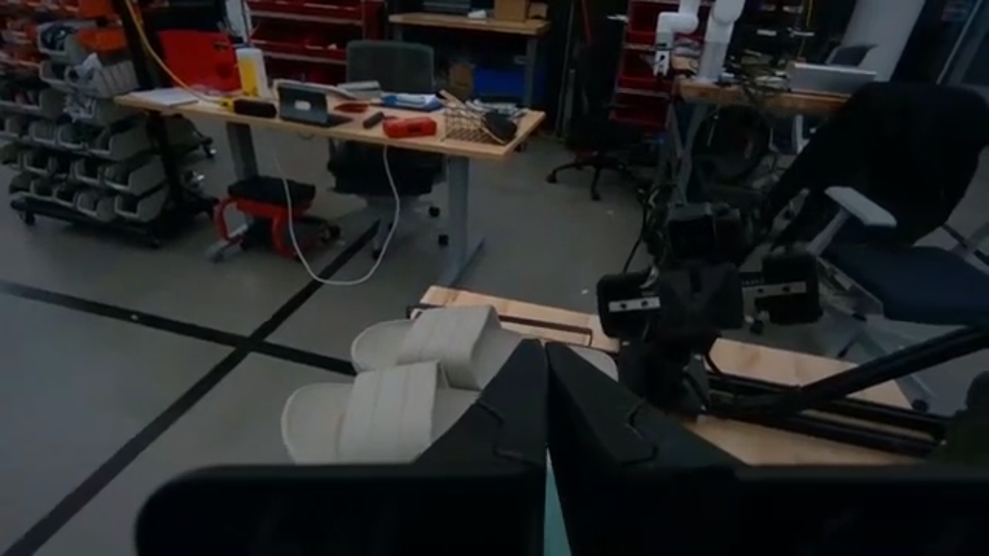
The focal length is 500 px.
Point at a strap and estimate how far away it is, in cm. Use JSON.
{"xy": [387, 431], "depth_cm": 37.6}
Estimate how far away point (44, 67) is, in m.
2.177
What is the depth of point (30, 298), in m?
2.155
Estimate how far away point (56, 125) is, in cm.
235.2
